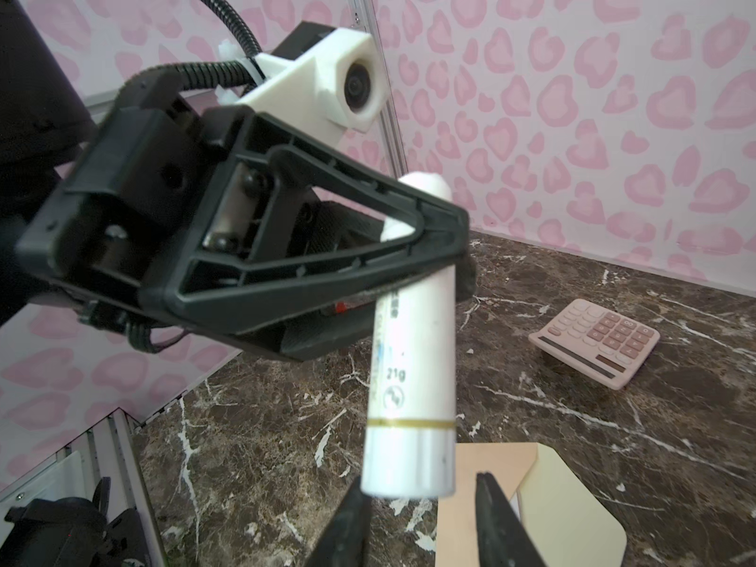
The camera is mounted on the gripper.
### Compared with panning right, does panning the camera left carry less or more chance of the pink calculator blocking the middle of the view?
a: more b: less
b

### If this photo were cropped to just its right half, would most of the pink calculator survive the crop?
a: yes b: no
a

